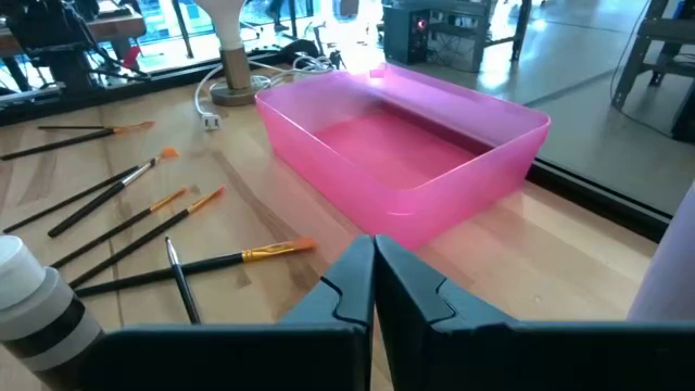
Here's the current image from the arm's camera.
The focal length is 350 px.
distance left right from fingers to the pink tray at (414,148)? [inches] Right 2.7 inches.
Check: the paintbrush at (167,152) lies to the left of the end effector? (Y/N) Y.
